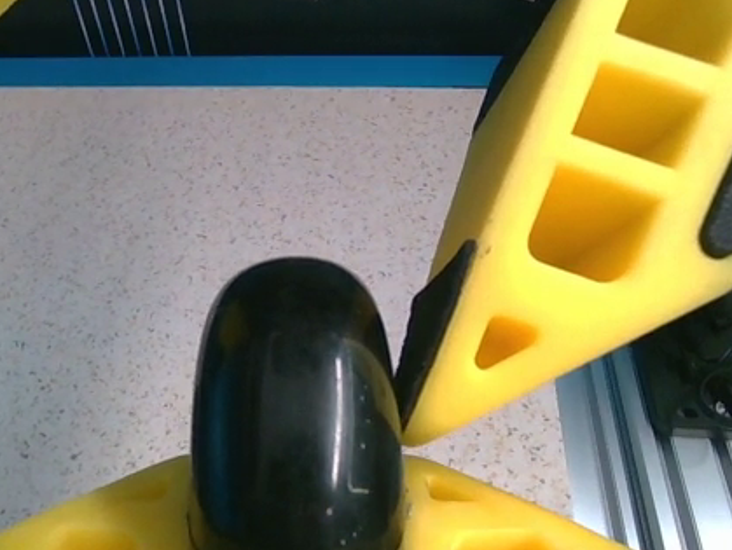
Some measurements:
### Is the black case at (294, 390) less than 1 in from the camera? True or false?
false

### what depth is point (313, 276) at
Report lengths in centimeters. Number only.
6.8

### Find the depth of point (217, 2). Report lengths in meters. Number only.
0.657

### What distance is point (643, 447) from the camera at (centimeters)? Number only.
41.1

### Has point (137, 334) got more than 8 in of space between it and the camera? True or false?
true

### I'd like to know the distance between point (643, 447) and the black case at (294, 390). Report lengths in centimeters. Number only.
39.9

